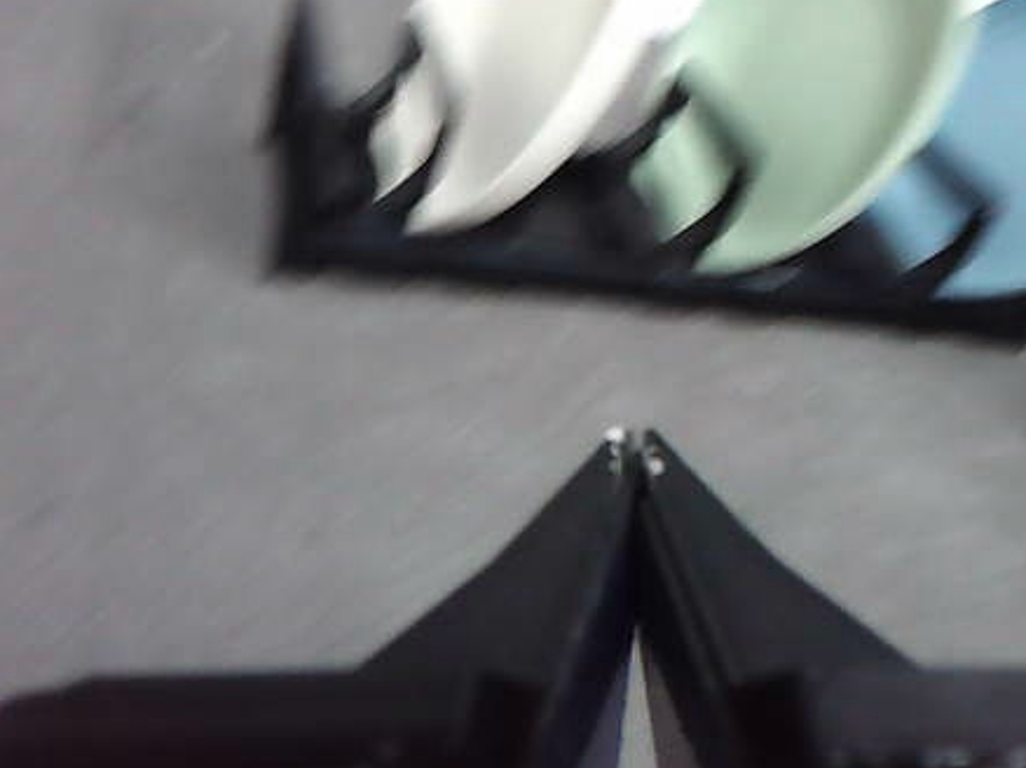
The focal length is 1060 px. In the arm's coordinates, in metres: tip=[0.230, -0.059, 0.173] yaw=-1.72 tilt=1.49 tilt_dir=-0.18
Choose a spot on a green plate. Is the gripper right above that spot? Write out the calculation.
Green plate: pixel (828, 66)
Spot straight below the gripper: below the picture
Gap right in the picture ≈ 0.111 m
Gap up in the picture ≈ 0.408 m
Picture right, in the arm's axes = (cos(yaw), sin(yaw)) = (cos(-1.72), sin(-1.72)) = (-0.149, -0.989)
Picture up, in the arm's axes = (-sin(yaw), cos(yaw)) = (0.989, -0.149)
Move = gap right × picture right + gap up × picture up = 0.111 × (-0.149, -0.989) + 0.408 × (0.989, -0.149) = (0.387, -0.171) m
New position = tip + move = (0.230, -0.059) + (0.387, -0.171) = (0.617, -0.230) m
Distance to move = √(0.387² + (-0.171)²) = 0.423 m
Lined up (within 0.02 m)? 0.423 ≥ 0.02, so no
